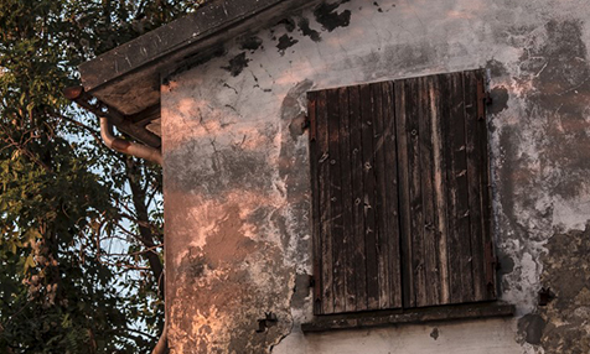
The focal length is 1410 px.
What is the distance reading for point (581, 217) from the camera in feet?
27.8

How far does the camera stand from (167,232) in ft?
30.6

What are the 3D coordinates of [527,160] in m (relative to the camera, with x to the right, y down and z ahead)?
(1.41, -0.10, 8.66)

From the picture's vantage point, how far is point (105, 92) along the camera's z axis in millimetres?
9856

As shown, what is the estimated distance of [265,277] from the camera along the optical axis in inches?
354

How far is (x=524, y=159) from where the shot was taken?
867 cm

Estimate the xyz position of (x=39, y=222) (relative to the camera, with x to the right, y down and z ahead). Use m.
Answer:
(-2.50, 0.44, 13.67)

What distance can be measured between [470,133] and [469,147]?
0.10 metres

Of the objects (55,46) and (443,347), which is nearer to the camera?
(443,347)

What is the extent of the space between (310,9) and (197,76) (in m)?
0.89

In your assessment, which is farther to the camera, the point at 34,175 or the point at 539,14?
the point at 34,175

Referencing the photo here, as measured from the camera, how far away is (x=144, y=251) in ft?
47.3

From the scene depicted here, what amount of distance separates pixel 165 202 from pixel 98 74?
1062 mm

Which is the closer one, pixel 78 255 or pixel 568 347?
pixel 568 347

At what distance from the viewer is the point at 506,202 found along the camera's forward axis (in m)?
8.63

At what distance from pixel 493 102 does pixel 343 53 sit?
3.55 ft

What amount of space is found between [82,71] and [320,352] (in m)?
2.70

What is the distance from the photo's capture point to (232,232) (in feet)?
30.1

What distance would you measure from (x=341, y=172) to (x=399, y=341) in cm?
116

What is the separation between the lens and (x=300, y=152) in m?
9.17

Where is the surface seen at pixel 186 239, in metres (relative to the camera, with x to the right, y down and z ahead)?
(-0.72, 0.41, 9.28)
